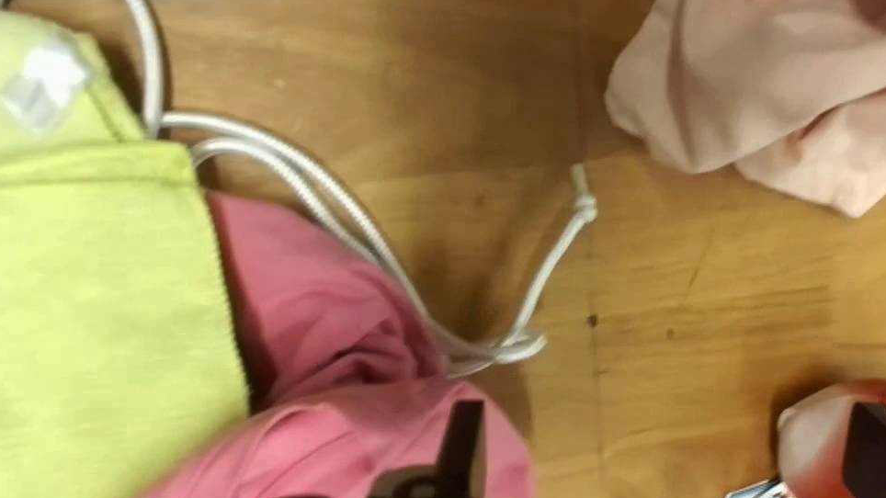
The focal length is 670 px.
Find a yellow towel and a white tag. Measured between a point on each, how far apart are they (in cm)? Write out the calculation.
Yellow towel: pixel (99, 374), depth: about 23.4 cm
White tag: pixel (42, 89), depth: about 23.0 cm
Offset in the image plane: about 9.9 cm
Depth offset = 23.4 - 23.0 = 0.4 cm
Straight-line distance = sqrt(offset in the image plane^2 + depth offset^2) = sqrt(9.9^2 + 0.4^2) = 9.9 cm
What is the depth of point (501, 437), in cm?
27.7
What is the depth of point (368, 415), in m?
0.225
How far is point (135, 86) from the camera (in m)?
0.259
